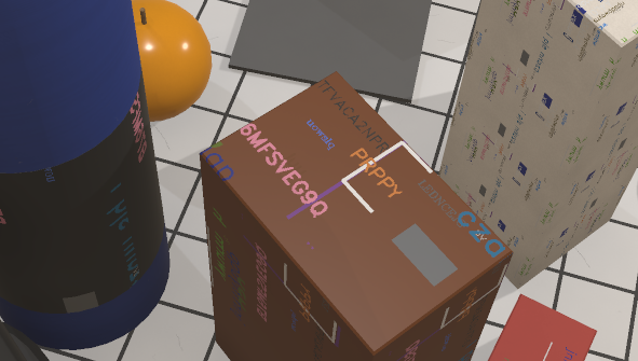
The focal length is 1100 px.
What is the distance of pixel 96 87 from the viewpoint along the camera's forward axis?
14.78 inches

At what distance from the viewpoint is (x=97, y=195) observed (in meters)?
0.422

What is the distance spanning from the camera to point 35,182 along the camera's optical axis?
397 millimetres

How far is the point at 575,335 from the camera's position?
48.6 cm

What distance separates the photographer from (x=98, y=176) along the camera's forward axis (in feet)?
1.356

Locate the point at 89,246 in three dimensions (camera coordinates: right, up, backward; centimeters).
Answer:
(-9.3, -2.7, -44.7)

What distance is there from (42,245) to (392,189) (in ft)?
0.480

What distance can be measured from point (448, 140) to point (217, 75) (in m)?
0.152

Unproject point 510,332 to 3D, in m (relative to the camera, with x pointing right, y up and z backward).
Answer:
(0.085, -0.067, -0.485)

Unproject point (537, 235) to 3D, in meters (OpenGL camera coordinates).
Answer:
(0.100, -0.025, -0.503)

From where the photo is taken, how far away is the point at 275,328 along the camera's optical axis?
0.426 meters

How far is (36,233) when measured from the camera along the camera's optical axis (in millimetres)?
427

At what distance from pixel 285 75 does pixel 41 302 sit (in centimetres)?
20.0

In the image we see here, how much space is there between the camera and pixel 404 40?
0.627 m

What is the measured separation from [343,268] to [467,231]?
45mm

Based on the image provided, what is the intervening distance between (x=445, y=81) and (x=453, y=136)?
10.4 centimetres

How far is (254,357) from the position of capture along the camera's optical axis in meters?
0.479
